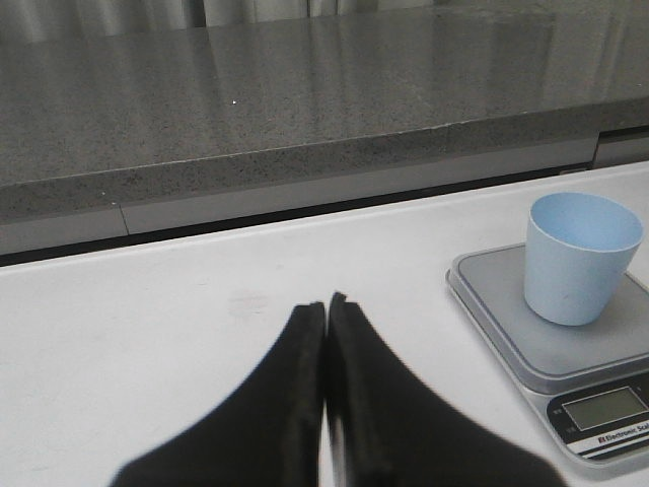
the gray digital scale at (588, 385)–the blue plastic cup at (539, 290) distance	7.2 cm.
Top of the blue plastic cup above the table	11.8 cm.
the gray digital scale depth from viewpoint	35.6 cm.
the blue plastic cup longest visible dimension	9.9 cm.
